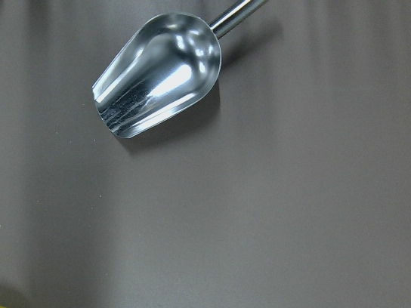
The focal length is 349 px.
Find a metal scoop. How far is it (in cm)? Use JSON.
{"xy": [162, 71], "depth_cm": 36.0}
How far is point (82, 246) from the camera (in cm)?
38.7
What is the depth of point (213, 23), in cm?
34.9
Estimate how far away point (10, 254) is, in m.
0.389
